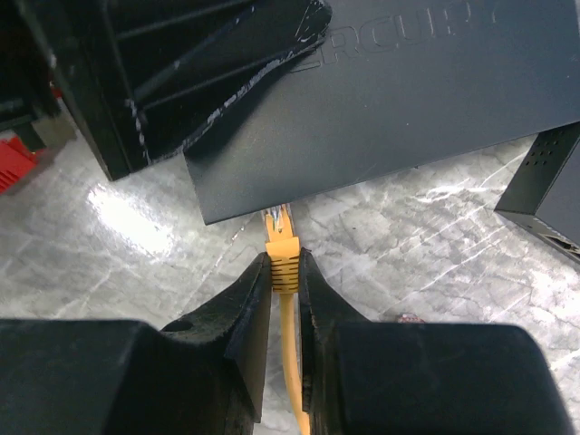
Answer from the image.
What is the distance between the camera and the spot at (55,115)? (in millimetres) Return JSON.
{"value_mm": 76}

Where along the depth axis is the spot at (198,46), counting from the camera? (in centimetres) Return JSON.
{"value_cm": 8.6}

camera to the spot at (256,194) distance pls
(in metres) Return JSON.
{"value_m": 0.131}

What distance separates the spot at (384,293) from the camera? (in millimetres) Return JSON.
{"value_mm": 165}

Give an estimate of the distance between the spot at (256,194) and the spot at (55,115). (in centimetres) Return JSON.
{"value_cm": 6.8}

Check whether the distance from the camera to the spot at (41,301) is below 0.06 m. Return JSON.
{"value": false}

